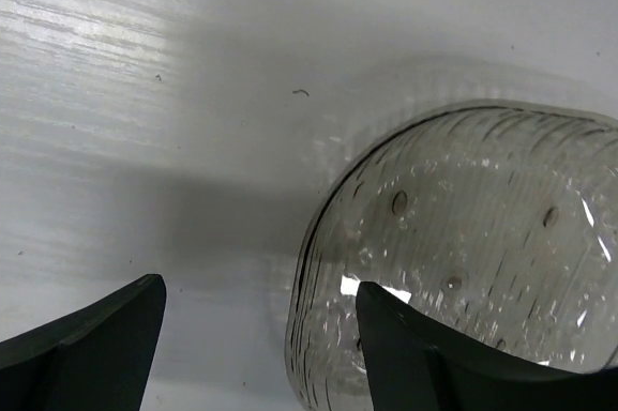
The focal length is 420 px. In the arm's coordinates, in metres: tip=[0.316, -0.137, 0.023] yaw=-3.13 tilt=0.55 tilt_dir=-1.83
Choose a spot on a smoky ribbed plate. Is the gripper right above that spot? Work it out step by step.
Smoky ribbed plate: at (479, 214)
Going straight down, the gripper lands at: (254, 275)
Error right in the picture ≈ 0.087 m
Error up in the picture ≈ 0.021 m
Picture right, in the arm's axes = (cos(yaw), sin(yaw)) = (cos(-3.13), sin(-3.13)) = (-1.000, -0.012)
Picture up, in the arm's axes = (-sin(yaw), cos(yaw)) = (0.012, -1.000)
Move = error right · picture right + error up · picture up = 0.087 · (-1.000, -0.012) + 0.021 · (0.012, -1.000) = (-0.087, -0.022) m
Target = tip + move = (0.316, -0.137) + (-0.087, -0.022) = (0.229, -0.159) m
Distance to move = √((-0.087)² + (-0.022)²) = 0.090 m
Lined up (within 0.02 m)? 0.090 ≥ 0.02, so no
